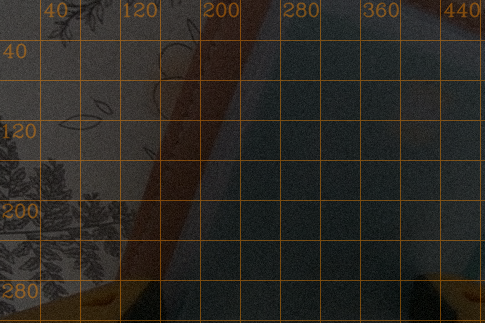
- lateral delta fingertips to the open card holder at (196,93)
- Left: 1.9 centimetres
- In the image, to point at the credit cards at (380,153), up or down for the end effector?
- Up
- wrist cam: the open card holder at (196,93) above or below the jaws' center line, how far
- Up: 3.6 centimetres
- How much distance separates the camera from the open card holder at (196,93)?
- 9.5 centimetres
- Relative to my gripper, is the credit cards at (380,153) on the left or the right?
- Right
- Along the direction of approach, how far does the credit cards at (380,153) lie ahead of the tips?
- 0.7 centimetres
